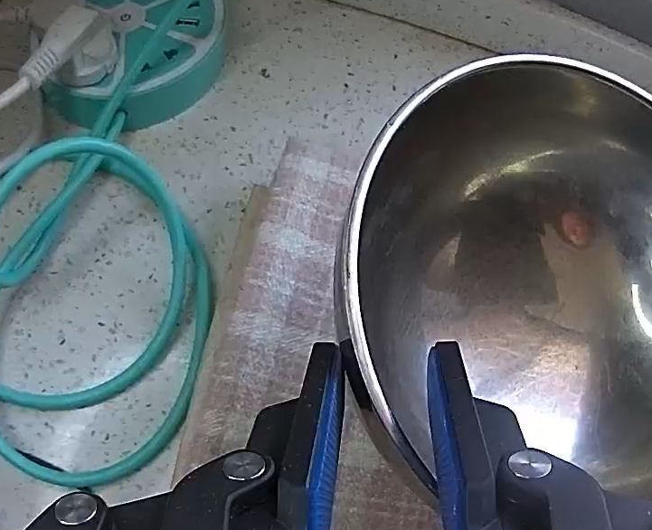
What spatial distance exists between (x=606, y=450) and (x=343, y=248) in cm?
10.4

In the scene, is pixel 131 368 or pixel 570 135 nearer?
pixel 570 135

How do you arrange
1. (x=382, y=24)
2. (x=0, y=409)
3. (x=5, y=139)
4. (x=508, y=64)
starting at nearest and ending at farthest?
1. (x=508, y=64)
2. (x=0, y=409)
3. (x=5, y=139)
4. (x=382, y=24)

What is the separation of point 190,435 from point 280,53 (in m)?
0.23

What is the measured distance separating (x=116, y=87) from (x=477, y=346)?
0.21 metres

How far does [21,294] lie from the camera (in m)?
0.24

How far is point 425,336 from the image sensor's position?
0.15 metres

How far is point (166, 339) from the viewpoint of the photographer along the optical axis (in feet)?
0.78

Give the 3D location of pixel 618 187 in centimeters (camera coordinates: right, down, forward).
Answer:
(9.9, -2.5, 16.8)

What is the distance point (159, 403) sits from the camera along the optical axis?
0.776 feet

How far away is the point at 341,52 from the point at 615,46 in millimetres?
182

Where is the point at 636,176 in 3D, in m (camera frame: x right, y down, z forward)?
(0.105, -0.029, 0.167)

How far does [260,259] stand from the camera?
0.738ft

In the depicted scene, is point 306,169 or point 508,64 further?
point 306,169

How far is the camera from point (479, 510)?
0.245ft

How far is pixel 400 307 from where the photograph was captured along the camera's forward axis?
14.7cm

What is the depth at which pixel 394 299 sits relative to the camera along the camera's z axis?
14.6cm

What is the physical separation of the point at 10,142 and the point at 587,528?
0.31 m

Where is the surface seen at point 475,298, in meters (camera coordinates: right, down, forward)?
(0.043, 0.010, 0.158)

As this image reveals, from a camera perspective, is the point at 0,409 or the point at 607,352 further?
the point at 0,409

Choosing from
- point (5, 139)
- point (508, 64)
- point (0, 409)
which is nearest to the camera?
point (508, 64)

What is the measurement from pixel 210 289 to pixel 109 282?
0.05 meters

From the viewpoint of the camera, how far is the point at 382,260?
5.62 inches
